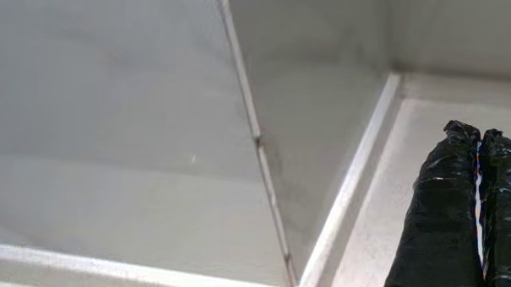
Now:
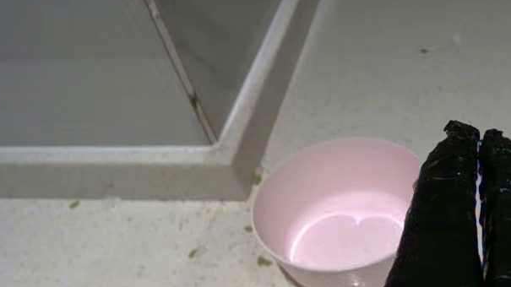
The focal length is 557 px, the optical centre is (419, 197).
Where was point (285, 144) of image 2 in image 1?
[348, 284]
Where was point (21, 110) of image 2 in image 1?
[151, 243]
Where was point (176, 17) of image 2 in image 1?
[288, 200]
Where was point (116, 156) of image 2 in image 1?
out of view
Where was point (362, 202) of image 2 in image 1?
out of view
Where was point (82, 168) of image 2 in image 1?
out of view
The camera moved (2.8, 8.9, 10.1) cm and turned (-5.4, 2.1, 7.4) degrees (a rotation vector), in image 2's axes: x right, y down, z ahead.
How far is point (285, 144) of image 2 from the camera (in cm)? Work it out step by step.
In image 1: (348, 284)
Lens distortion: small
With the camera's turn undone = (348, 284) rotated by (5.4, -2.1, -7.4) degrees = (336, 241)
Disparity in y = 241 − 144 = 97 px
Pixels from centre = 241 − 197 = 44 px
Depth = (focal length × move down − pixels from centre × move ahead) / disparity = (557 × 8.9 − 44 × 10.1) / 97 = (4957.3 − 444.4) / 97 = 4512.9 / 97 = 46.5 cm
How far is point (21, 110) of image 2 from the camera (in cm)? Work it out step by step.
In image 1: (151, 243)
Lens distortion: small
With the camera's turn undone = (151, 243) rotated by (5.4, -2.1, -7.4) degrees = (132, 227)
Disparity in y = 227 − 110 = 117 px
Pixels from centre = 227 − 197 = 30 px
Depth = (focal length × move down − pixels from centre × move ahead) / disparity = (557 × 8.9 − 30 × 10.1) / 117 = (4957.3 − 303) / 117 = 4654.3 / 117 = 39.8 cm
